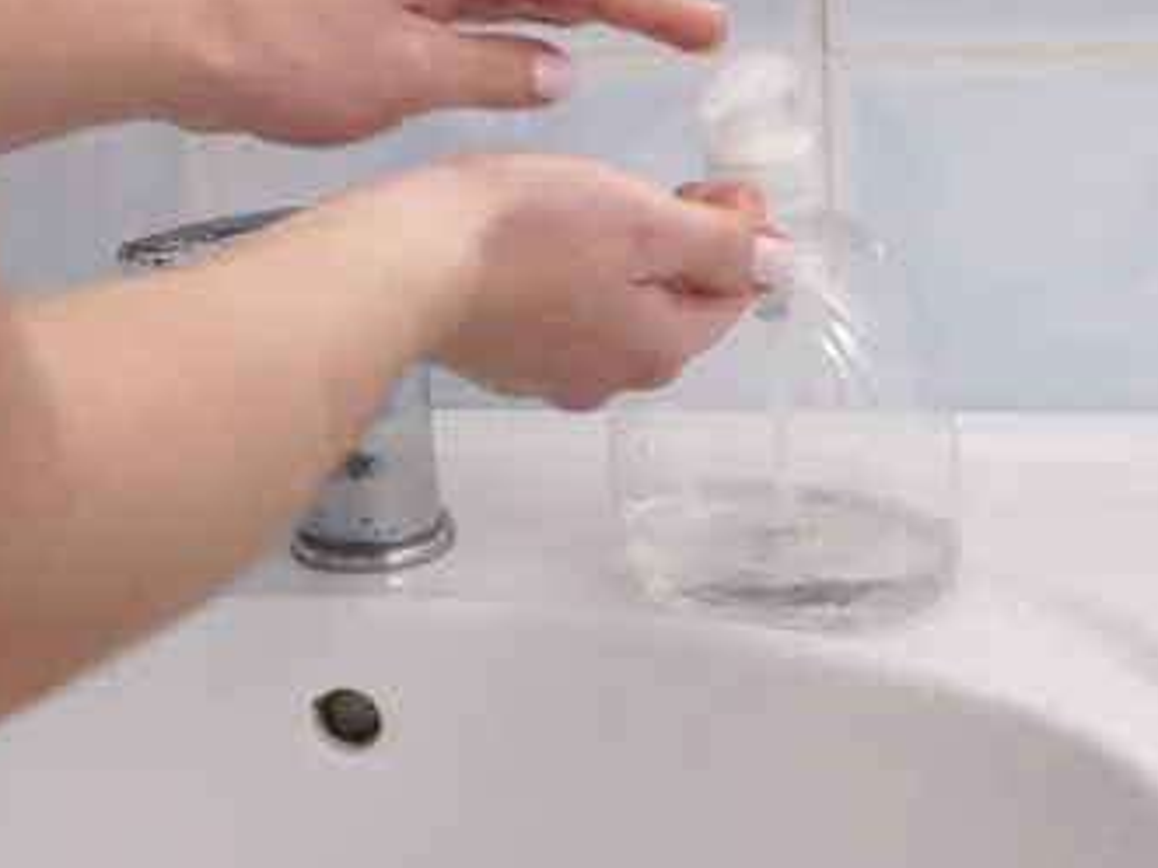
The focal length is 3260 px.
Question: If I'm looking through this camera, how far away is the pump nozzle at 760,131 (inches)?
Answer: 36.1 inches

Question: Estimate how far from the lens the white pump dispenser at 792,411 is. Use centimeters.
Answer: 102.9 centimeters

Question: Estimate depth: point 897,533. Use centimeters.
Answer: 99.4 centimeters

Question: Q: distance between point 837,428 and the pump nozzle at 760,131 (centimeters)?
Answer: 14.1 centimeters

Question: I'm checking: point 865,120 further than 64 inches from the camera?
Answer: No

